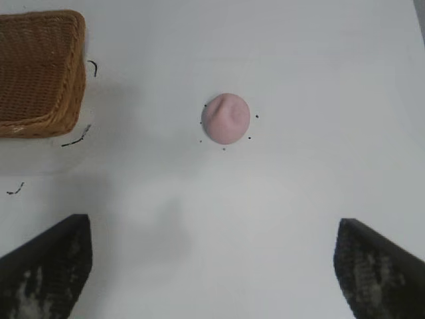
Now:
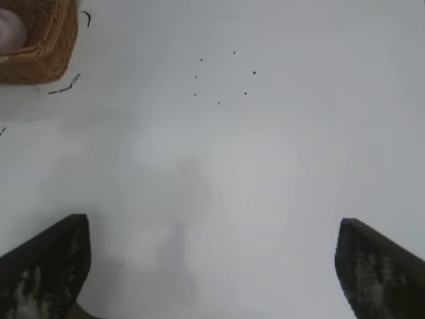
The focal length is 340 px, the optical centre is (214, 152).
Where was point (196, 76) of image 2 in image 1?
[201, 122]
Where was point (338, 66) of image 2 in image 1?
[337, 106]
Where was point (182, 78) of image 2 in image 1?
[187, 125]
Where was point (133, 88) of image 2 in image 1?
[142, 136]
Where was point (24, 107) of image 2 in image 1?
[40, 161]
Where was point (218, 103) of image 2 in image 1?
[223, 149]
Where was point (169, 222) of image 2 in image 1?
[183, 272]
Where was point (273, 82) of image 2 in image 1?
[275, 125]
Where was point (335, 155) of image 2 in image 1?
[338, 198]
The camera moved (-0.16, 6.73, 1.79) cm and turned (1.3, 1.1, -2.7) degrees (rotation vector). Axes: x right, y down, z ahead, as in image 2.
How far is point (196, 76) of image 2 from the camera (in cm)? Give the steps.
Match in image 1: (201, 122)
Lens distortion: small
Without the rotation = (201, 122) rotated by (-1.3, -1.1, 2.7) degrees = (196, 129)
Parallax in y = 129 − 76 = 53 px
Pixels from centre = 129 − 152 = -23 px
Depth = (focal length × move down − pixels from centre × move ahead) / parallax = (340 × 6.73 − (-23) × 1.79) / 53 = (2288.2 − (-41.17)) / 53 = 2329.37 / 53 = 44.0 cm
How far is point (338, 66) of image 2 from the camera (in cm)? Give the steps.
Match in image 1: (337, 106)
Lens distortion: small
Without the rotation = (337, 106) rotated by (-1.3, -1.1, 2.7) degrees = (331, 120)
Parallax in y = 120 − 66 = 54 px
Pixels from centre = 120 − 152 = -32 px
Depth = (focal length × move down − pixels from centre × move ahead) / parallax = (340 × 6.73 − (-32) × 1.79) / 54 = (2288.2 − (-57.28)) / 54 = 2345.48 / 54 = 43.4 cm
